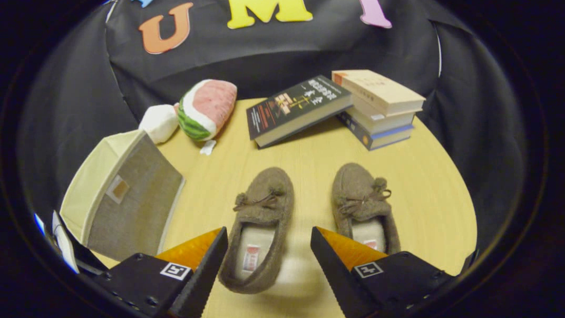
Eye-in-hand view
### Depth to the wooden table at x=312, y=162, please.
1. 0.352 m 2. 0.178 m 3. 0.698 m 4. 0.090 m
1. 0.352 m

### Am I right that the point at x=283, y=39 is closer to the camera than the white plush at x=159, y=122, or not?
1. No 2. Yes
1. No

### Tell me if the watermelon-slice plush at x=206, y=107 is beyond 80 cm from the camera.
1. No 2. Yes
1. No

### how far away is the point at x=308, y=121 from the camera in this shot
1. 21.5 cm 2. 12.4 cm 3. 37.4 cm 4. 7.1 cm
3. 37.4 cm

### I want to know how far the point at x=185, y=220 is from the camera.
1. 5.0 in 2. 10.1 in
2. 10.1 in

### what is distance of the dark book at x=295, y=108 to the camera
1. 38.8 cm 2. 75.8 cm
1. 38.8 cm

